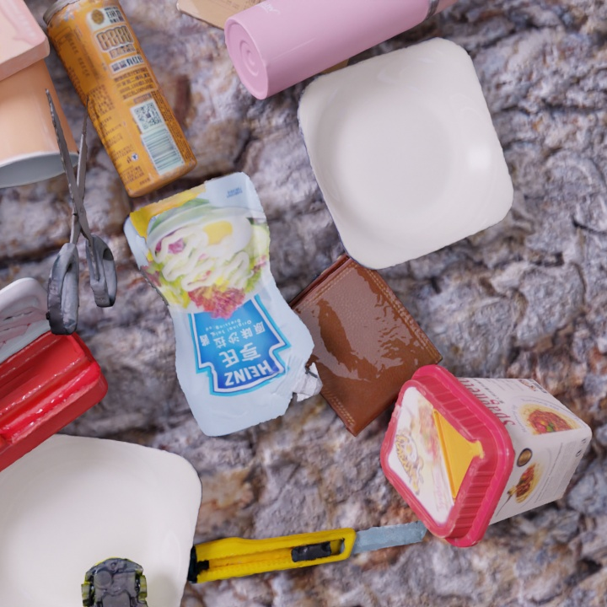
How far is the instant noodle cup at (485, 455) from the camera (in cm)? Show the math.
Edges: (379, 451), (586, 450)
Real span across the view ≈ 16.4 cm
Span in pixels = √((586 - 379)² + (451 - 450)²) = 207 px
Focal length ≈ 770 px
Distance from the camera = focal length · real span / span in pixels = 770 · 16.4 / 207 = 61.0 cm
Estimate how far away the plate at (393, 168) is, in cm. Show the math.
Edges: (372, 57), (437, 250)
Real span across the view ≈ 16.6 cm
Span in pixels = √((437 - 372)² + (250 - 57)²) = 204 px
Distance from the camera = focal length · real span / span in pixels = 770 · 16.6 / 204 = 62.7 cm
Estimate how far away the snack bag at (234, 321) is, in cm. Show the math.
Edges: (181, 192), (268, 421)
Real span across the view ≈ 18.9 cm
Span in pixels = √((268 - 181)² + (421 - 192)²) = 245 px
Distance from the camera = focal length · real span / span in pixels = 770 · 18.9 / 245 = 59.4 cm
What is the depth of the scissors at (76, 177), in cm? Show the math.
Edges: (49, 90), (51, 331)
Real span across the view ≈ 16.6 cm
Span in pixels = √((51 - 49)² + (331 - 90)²) = 241 px
Distance from the camera = focal length · real span / span in pixels = 770 · 16.6 / 241 = 53.0 cm
